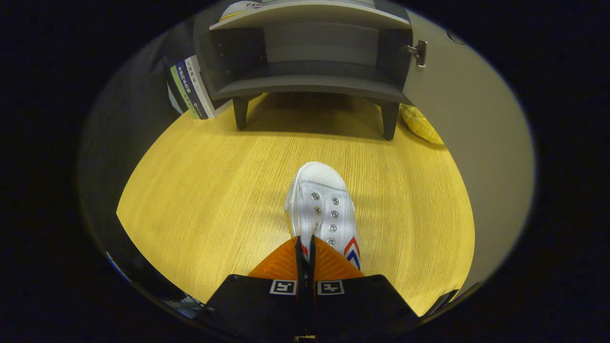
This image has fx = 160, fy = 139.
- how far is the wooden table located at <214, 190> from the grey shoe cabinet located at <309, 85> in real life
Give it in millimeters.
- 241 millimetres.
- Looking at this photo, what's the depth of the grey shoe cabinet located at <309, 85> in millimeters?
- 191 millimetres.
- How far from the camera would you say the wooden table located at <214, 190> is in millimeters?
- 226 millimetres.
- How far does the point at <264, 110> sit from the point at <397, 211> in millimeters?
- 380 millimetres.
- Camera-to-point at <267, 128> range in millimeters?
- 303 millimetres.
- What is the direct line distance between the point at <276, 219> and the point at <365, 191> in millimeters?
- 136 millimetres.
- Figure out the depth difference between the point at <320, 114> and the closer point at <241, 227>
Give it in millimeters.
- 134 millimetres.
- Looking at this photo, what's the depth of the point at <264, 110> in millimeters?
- 347 millimetres.
